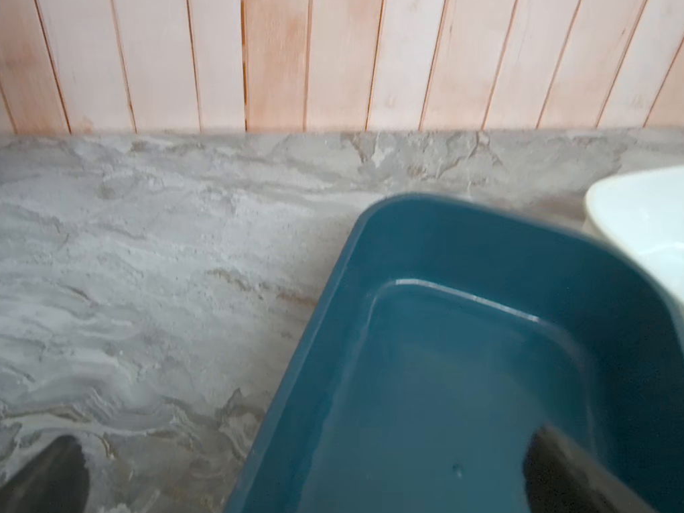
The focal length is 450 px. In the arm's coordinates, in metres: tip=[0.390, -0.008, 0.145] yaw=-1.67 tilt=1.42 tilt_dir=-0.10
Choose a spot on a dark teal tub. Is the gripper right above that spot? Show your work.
Dark teal tub: pixel (485, 326)
Going straight down, the gripper lands: below the picture
Offset right in the picture ≈ 0.120 m
Offset up in the picture ≈ 0.139 m
Picture right, in the arm's axes = (cos(yaw), sin(yaw)) = (cos(-1.67), sin(-1.67)) = (-0.099, -0.995)
Picture up, in the arm's axes = (-sin(yaw), cos(yaw)) = (0.995, -0.099)
Move = offset right × picture right + offset up × picture up = 0.120 × (-0.099, -0.995) + 0.139 × (0.995, -0.099) = (0.126, -0.133) m
Target = tip + move = (0.390, -0.008) + (0.126, -0.133) = (0.516, -0.141) m
Length of the move = √(0.126² + (-0.133)²) = 0.183 m
Lined up (within 0.02 m)? 0.183 ≥ 0.02, so no
